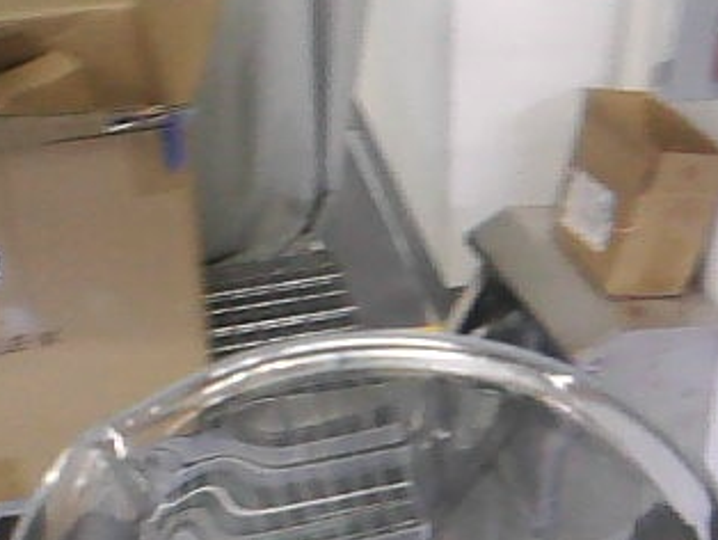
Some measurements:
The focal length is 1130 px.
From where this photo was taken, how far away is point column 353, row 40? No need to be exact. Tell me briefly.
I'd estimate 6 ft.
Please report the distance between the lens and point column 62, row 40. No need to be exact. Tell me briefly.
Maybe 5 ft.
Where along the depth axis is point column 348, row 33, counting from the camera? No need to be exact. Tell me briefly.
The depth is 6 ft.
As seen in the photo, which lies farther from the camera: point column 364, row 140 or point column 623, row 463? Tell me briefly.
I think point column 364, row 140.
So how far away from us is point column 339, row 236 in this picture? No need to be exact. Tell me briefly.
Estimated at 6 ft.
